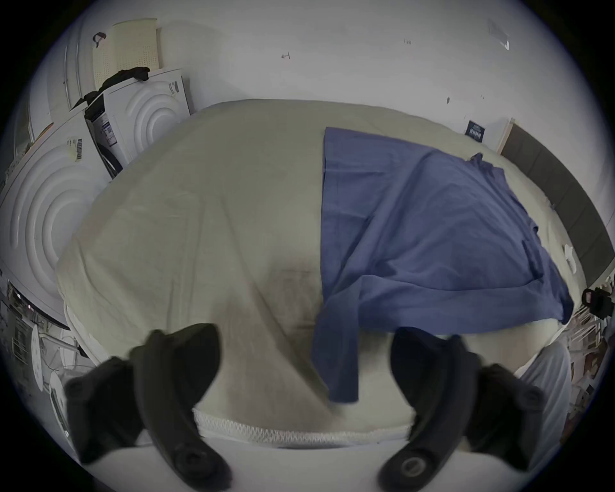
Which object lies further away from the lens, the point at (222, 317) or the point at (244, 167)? The point at (244, 167)
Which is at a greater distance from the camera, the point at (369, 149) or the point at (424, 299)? The point at (369, 149)
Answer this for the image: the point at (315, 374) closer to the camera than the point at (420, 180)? Yes
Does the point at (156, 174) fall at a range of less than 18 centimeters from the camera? No
